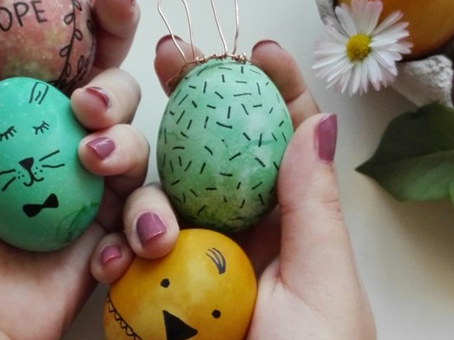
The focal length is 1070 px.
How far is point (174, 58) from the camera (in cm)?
37.9
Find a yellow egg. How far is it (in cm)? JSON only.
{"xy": [182, 310], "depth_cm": 33.1}
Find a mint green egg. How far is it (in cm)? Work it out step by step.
Position in the image: (29, 167)
Edges: (8, 79), (51, 248)
Size in pixels = √((51 - 8)² + (248 - 79)²) = 174 px
Physical size ≈ 5.6 cm
Depth = focal length · physical size / size in pixels = 1070 · 5.6 / 174 = 34.4 cm
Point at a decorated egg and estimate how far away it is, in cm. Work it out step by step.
Position in the image: (221, 144)
Edges: (214, 227), (231, 58)
Size in pixels = √((231 - 214)² + (227 - 58)²) = 170 px
Physical size ≈ 5.5 cm
Depth = focal length · physical size / size in pixels = 1070 · 5.5 / 170 = 34.6 cm
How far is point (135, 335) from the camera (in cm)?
33.7
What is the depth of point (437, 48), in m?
0.383
